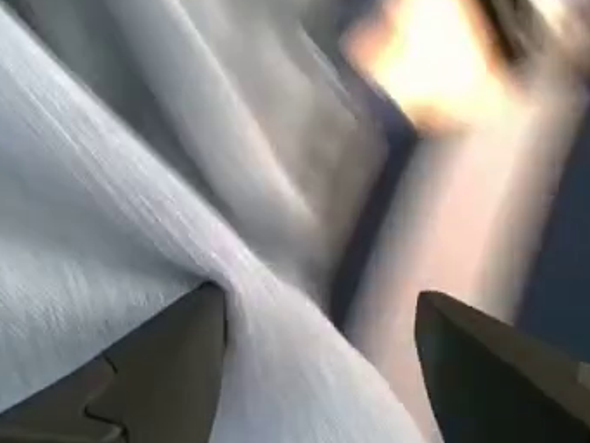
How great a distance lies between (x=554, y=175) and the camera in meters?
0.260

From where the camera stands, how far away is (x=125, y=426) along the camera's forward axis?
0.057 metres

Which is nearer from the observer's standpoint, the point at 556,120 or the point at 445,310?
the point at 445,310

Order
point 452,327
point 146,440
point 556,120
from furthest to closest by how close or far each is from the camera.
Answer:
point 556,120
point 452,327
point 146,440

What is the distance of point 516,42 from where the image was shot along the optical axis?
0.630 m

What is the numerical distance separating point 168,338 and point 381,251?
23.7cm

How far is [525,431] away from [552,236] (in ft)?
0.620

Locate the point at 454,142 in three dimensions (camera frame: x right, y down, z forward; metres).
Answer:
(0.090, -0.044, 0.324)

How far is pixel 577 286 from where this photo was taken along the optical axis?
217 millimetres

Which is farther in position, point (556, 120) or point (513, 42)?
point (513, 42)

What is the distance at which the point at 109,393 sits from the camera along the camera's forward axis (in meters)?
0.063

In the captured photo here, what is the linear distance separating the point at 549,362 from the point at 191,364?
49mm

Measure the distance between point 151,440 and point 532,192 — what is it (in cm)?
23.7

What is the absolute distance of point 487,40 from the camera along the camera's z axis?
596 millimetres

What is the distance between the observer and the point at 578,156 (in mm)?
258

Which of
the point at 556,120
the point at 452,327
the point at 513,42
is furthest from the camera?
the point at 513,42

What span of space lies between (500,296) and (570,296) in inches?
1.11

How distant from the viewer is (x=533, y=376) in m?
0.070

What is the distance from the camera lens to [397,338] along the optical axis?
0.262 metres

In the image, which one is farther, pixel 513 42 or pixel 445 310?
pixel 513 42

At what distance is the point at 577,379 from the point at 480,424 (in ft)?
0.053

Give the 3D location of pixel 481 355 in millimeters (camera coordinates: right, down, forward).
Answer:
(26, 19, 79)

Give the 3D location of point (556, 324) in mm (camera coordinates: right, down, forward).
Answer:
(98, 39, 214)
